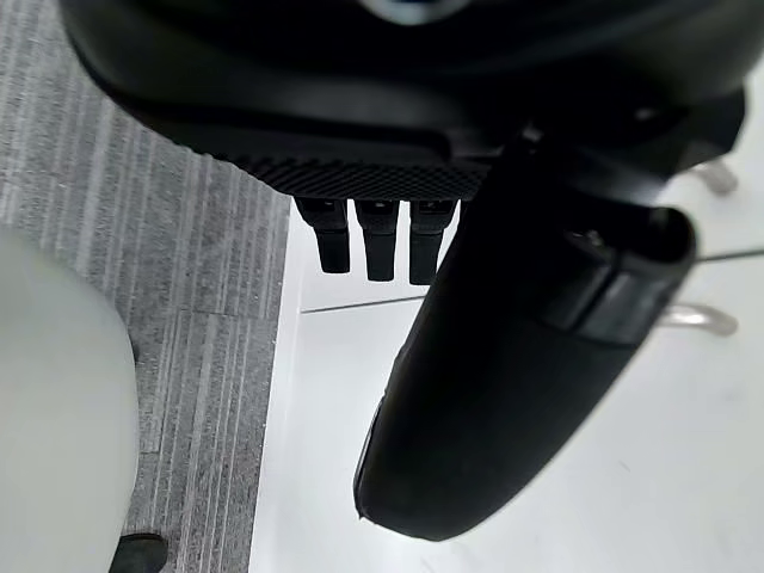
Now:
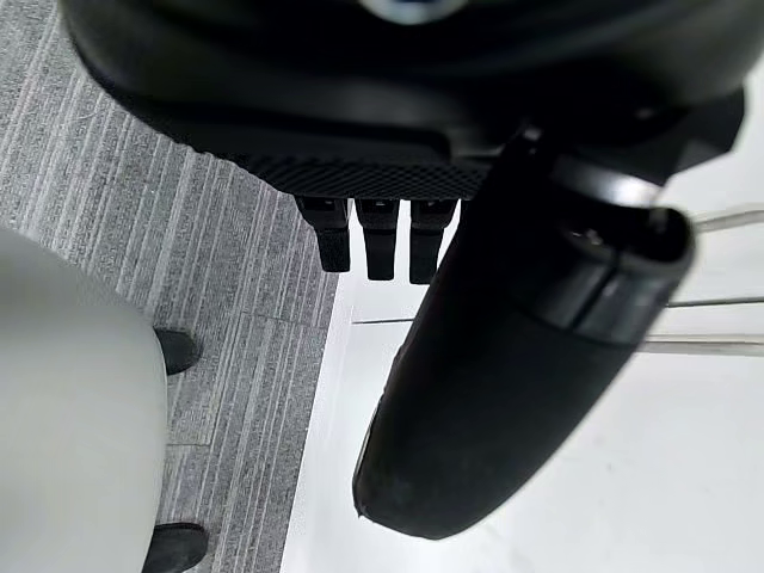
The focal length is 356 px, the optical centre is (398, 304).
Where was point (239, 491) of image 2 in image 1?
[196, 495]
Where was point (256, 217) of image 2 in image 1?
[184, 206]
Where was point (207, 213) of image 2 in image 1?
[127, 204]
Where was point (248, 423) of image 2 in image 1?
[199, 425]
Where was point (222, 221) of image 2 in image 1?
[146, 212]
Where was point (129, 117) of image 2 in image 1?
[28, 104]
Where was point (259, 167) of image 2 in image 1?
on the gripper
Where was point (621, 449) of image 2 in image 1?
hidden
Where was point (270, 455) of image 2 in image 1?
[227, 455]
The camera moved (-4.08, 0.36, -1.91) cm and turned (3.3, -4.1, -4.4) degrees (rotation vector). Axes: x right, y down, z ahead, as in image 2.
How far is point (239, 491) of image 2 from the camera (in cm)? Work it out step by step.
In image 1: (196, 495)
Lens distortion: small
With the camera's turn undone = (196, 495) rotated by (-3.3, 4.1, 4.4) degrees = (208, 499)
Shift in x = 208 - 239 = -31 px
Pixels from centre = 208 - 398 = -190 px
Depth = (focal length * move right - pixels from centre * move ahead) / shift = (356 * (-4.08) - (-190) * (-1.91)) / (-31) = (-1452.48 - 362.9) / (-31) = -1815.38 / (-31) = 58.6 cm
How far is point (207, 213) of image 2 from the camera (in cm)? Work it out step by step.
In image 1: (127, 204)
Lens distortion: small
With the camera's turn undone = (127, 204) rotated by (-3.3, 4.1, 4.4) degrees = (176, 212)
Shift in x = 176 - 207 = -31 px
Pixels from centre = 176 - 398 = -222 px
Depth = (focal length * move right - pixels from centre * move ahead) / shift = (356 * (-4.08) - (-222) * (-1.91)) / (-31) = (-1452.48 - 424.02) / (-31) = -1876.5 / (-31) = 60.5 cm
